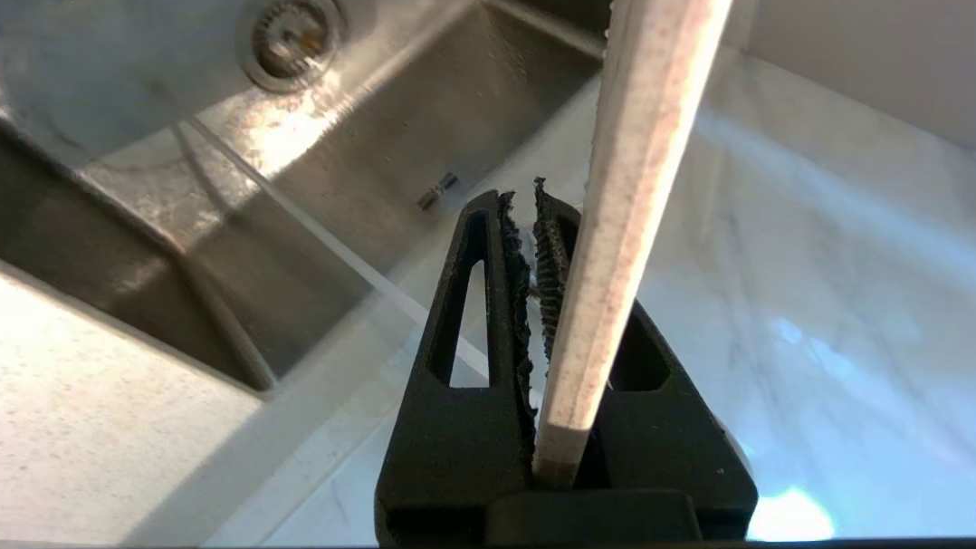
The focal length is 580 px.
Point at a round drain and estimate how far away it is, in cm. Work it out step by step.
Position in the image: (291, 26)
Opposite edges: (243, 13), (333, 58)
Apparent size = √((333 - 243)² + (58 - 13)²) = 101 px
Real size ≈ 10.8 cm
Distance from the camera = focal length × real size / apparent size = 580 × 10.8 / 101 = 62.0 cm
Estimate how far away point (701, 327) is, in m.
0.616
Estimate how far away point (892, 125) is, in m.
0.705
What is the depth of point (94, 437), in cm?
40.4
